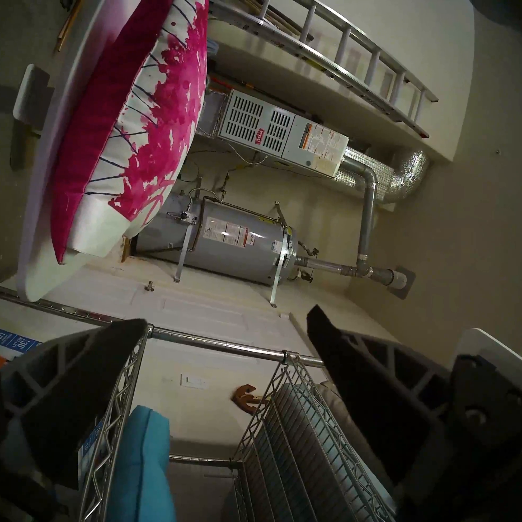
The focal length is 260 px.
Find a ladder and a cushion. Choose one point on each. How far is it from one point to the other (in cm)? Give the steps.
Ladder: at (222, 11), depth ≈ 126.1 cm
Cushion: at (126, 140), depth ≈ 30.7 cm
Difference across the image ≈ 125.9 cm
Depth difference = 126.1 - 30.7 = 95.4 cm
Distance = √(difference across the image² + depth difference²) = √(125.9² + 95.4²) = 158.0 cm
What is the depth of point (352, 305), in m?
2.820
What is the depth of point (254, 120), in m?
1.812
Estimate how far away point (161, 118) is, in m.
0.331
